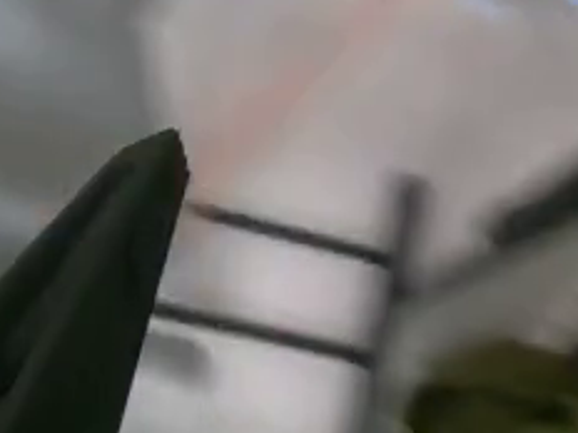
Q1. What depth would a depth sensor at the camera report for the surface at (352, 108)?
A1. around 4.0 feet

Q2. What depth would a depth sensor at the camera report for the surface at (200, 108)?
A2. around 3.9 feet

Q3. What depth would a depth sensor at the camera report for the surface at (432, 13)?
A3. around 4.2 feet

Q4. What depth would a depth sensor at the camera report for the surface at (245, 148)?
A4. around 3.9 feet

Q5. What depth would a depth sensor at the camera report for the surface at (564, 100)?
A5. around 4.2 feet

